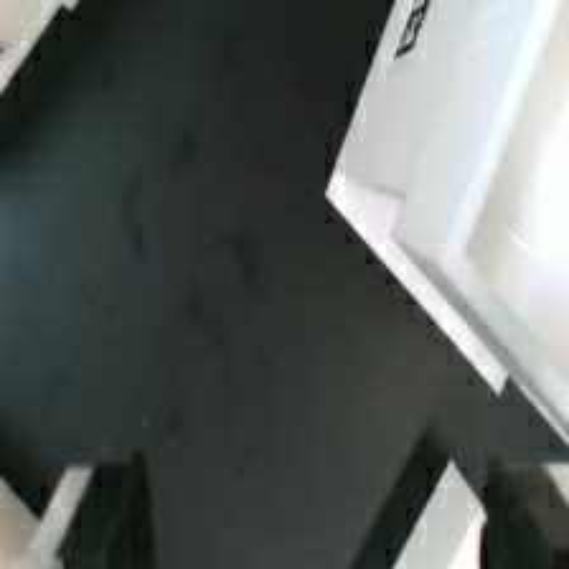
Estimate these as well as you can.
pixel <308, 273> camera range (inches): 8.1
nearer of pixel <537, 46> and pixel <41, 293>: pixel <537, 46>
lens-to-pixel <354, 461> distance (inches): 8.6
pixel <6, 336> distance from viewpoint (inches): 7.6
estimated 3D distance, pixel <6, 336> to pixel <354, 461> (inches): 7.0
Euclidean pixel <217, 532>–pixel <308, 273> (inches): 3.6
